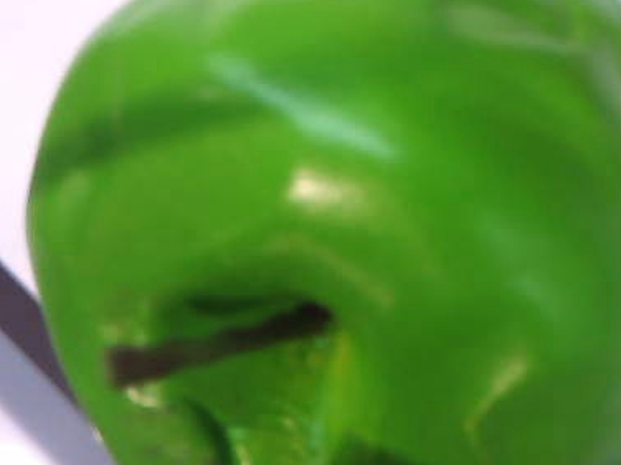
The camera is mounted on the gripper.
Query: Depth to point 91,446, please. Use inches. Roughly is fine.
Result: 11 inches.
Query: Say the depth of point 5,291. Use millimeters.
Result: 264 millimeters.
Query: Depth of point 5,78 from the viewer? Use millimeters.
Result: 176 millimeters.
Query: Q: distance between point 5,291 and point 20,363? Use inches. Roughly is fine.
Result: 1 inch.
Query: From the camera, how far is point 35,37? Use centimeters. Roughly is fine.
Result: 17 centimeters.
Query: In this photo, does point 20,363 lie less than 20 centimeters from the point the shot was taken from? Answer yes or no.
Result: No.
